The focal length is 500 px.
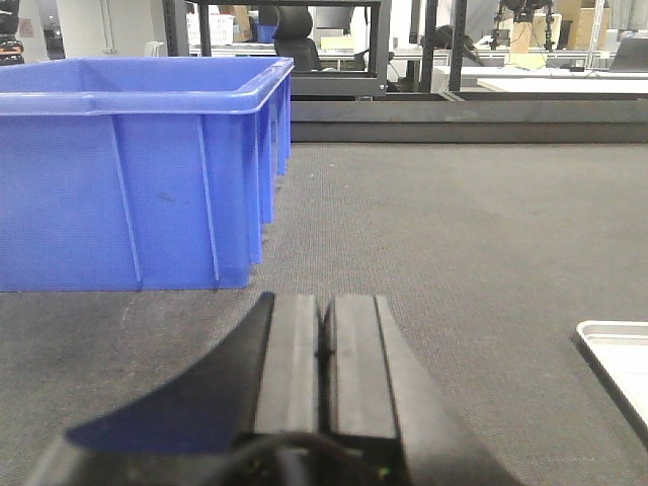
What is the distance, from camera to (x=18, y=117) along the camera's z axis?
0.37m

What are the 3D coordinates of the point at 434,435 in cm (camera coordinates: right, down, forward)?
(1.9, 3.3, 7.8)

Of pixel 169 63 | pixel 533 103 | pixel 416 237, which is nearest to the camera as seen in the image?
pixel 416 237

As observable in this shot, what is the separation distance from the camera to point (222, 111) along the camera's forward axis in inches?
14.56

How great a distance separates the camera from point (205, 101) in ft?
1.20

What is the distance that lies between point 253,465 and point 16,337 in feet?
1.23

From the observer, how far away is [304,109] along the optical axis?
954 mm

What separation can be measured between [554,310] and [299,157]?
21.24 inches

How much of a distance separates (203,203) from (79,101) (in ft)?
0.38

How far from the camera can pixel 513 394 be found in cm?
31.8

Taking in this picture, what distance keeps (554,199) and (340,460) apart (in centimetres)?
68.0

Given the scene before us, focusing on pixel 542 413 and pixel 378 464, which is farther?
pixel 542 413

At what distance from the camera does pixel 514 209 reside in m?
0.64

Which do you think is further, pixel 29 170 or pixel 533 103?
pixel 533 103

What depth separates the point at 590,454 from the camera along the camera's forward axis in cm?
27.4

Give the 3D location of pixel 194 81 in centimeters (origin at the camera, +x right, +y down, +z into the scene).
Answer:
(-18.6, -22.0, 79.1)

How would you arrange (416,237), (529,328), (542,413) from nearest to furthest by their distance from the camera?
1. (542,413)
2. (529,328)
3. (416,237)

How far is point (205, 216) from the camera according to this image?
41.3cm

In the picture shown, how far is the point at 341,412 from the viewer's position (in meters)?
0.08

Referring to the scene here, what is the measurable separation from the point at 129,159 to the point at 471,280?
1.021ft

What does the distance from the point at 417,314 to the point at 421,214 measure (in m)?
0.23

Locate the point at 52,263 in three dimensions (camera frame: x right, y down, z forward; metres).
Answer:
(-0.223, 0.036, 0.431)

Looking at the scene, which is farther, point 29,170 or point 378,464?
point 29,170
